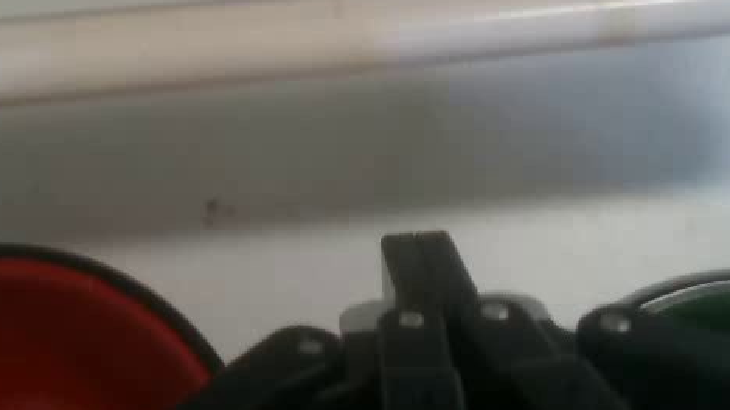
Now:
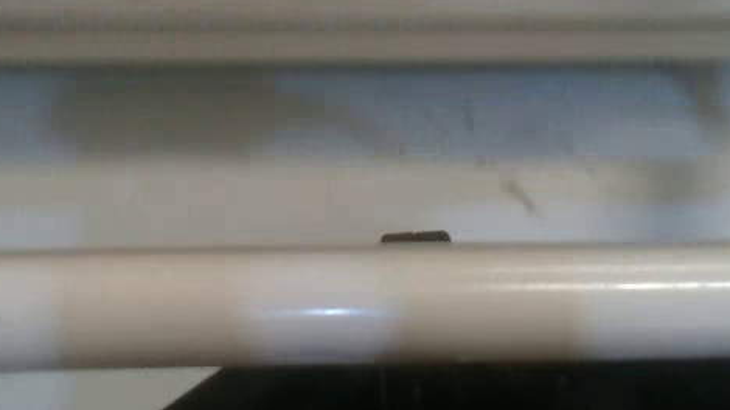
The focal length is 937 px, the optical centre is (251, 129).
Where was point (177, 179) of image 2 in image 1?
out of view
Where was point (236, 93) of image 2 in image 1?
out of view
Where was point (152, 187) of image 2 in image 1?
out of view
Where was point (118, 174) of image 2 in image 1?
out of view
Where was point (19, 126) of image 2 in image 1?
out of view
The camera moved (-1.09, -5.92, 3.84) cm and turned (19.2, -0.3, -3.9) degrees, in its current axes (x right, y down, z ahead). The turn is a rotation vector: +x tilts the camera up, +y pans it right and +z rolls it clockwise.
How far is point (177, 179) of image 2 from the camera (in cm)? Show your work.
In image 1: out of view, so can't triangulate
Estimated depth ≈ 37.5 cm
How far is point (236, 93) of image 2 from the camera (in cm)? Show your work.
In image 1: out of view, so can't triangulate
Estimated depth ≈ 39.4 cm
